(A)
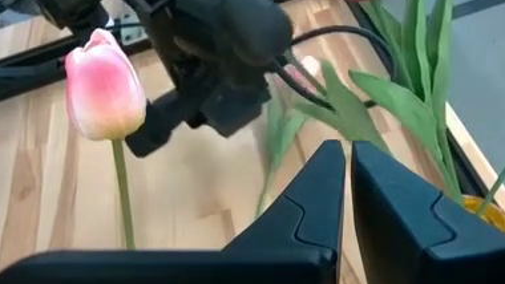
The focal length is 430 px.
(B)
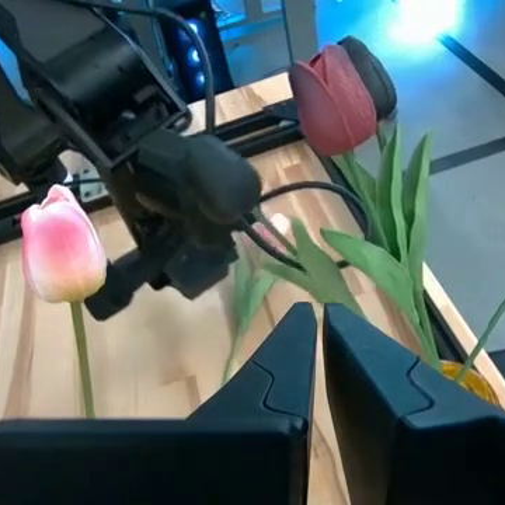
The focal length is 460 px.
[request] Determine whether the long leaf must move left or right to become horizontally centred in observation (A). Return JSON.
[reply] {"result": "left"}
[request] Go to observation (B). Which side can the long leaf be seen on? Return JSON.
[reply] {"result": "right"}
